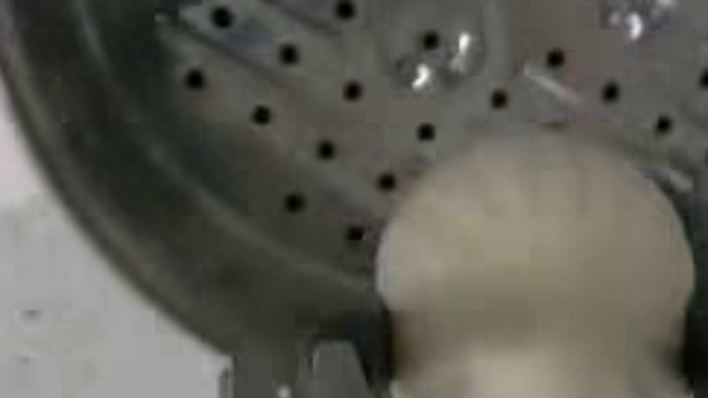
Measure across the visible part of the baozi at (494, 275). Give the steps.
Actual size: about 7.8 cm
Edge pixels: (375, 275), (694, 275)
Size in the image = 694 - 375 = 319 px
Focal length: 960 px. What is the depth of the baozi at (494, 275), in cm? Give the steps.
Distance = focal length * actual size / size in the image = 960 * 7.8 / 319 = 23.5 cm
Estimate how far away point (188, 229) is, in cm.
28.6
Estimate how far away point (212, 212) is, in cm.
30.6
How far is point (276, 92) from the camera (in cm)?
32.0
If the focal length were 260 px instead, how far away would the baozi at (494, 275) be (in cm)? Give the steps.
Distance = focal length * actual size / size in the image = 260 * 7.8 / 319 = 6.4 cm
